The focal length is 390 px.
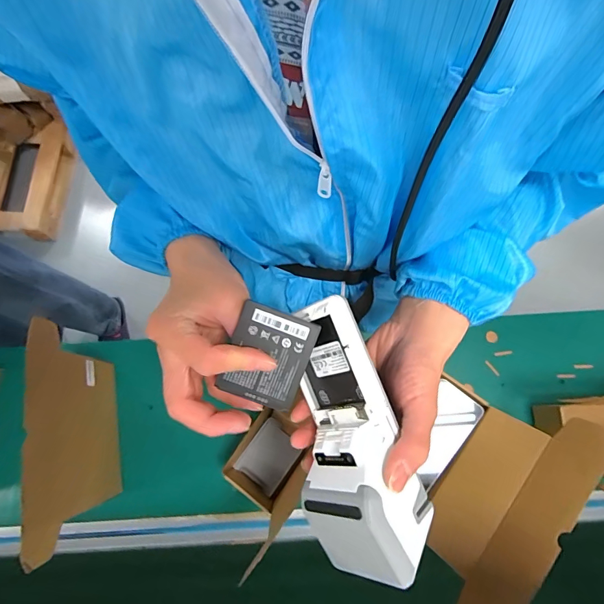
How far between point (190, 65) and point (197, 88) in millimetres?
15

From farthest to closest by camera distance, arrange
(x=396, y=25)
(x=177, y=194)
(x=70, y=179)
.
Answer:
(x=70, y=179)
(x=177, y=194)
(x=396, y=25)

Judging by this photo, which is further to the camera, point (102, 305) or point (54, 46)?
point (102, 305)

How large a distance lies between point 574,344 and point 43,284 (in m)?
1.251

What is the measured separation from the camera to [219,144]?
27.5cm

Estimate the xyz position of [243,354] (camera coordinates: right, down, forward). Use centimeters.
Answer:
(-4.3, 3.8, 28.3)

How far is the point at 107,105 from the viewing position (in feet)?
0.840

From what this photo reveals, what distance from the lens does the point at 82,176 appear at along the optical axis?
171.6 cm

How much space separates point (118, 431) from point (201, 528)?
213 mm

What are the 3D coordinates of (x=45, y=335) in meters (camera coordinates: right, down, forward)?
(-0.336, 0.044, 0.505)

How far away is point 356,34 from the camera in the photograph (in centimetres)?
19.3

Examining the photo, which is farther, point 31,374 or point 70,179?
point 70,179

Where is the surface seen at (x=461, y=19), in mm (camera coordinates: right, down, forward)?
(72, -128, 175)

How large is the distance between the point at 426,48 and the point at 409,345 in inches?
8.34

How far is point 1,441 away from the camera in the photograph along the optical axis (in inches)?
27.93

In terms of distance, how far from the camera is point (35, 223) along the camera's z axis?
1535mm

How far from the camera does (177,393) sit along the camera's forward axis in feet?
0.960

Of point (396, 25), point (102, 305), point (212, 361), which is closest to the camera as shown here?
point (396, 25)

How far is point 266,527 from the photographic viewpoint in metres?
0.616

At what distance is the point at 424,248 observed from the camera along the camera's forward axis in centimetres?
32.9

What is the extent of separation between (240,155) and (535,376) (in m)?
0.663

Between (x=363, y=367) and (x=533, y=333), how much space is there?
58.8 cm

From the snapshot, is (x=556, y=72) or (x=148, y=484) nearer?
(x=556, y=72)
